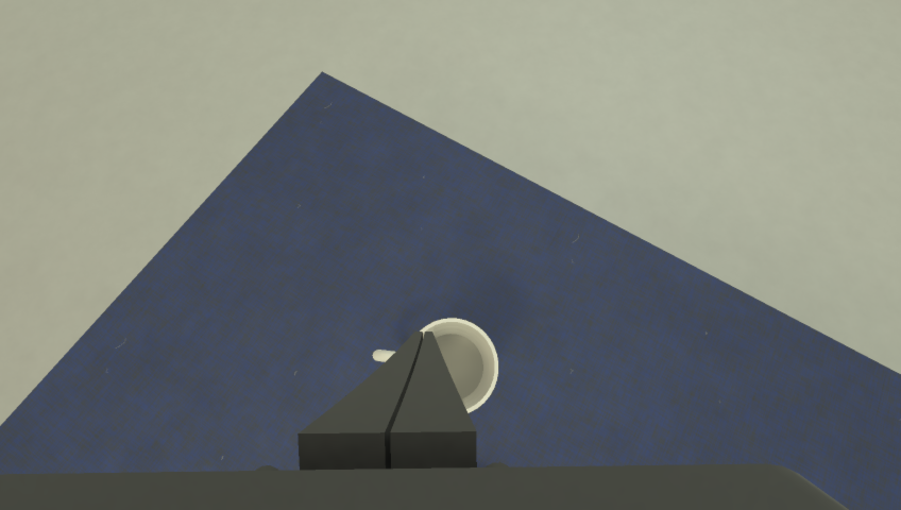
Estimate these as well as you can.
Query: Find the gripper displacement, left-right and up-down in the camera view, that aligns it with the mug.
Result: right 0.027 meters and down 0.098 meters
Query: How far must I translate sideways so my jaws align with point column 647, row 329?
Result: right 0.237 meters
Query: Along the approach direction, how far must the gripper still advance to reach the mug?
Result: 0.241 meters
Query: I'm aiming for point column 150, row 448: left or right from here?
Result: left
